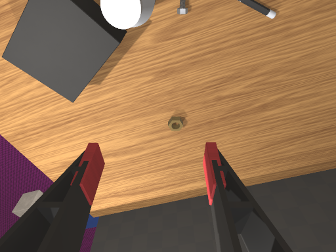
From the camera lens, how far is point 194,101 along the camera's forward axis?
374 millimetres

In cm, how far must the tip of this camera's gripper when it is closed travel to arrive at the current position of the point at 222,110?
30.3

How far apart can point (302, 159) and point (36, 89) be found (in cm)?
57.6

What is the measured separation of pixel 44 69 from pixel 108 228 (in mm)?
527

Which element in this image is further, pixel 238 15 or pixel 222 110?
pixel 222 110

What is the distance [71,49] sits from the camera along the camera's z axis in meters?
0.256

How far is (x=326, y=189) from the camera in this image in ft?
1.653

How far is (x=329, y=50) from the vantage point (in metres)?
0.320

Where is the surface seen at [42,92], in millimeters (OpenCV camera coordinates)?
(-222, -60, 358)

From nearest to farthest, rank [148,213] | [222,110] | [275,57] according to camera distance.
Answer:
[275,57] → [222,110] → [148,213]

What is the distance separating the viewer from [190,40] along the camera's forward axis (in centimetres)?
30.8

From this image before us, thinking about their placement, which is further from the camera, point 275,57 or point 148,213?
point 148,213

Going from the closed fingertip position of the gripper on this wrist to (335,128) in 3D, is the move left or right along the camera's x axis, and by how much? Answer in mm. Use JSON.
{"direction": "right", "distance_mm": 354}

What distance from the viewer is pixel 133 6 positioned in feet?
0.494

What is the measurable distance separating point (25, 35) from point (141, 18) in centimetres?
16.1

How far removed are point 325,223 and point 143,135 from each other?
0.449 meters

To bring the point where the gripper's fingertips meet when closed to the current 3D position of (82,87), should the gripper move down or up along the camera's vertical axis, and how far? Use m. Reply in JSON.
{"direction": "up", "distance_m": 0.069}

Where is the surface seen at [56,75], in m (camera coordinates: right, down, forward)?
(-0.152, -0.069, 0.276)

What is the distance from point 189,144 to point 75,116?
238 millimetres

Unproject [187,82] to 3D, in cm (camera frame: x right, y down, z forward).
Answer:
(3.3, -7.4, 35.1)

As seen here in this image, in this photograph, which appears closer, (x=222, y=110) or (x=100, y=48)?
(x=100, y=48)

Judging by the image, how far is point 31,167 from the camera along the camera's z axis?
1.867 m

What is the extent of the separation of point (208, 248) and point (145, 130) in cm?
33.1

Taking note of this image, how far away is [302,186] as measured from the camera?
0.529 metres

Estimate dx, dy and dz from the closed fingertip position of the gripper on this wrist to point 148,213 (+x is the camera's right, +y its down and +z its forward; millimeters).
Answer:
(-53, 251, 510)

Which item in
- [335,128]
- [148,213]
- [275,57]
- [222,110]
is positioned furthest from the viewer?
[148,213]

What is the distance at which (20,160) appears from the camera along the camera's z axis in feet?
5.924
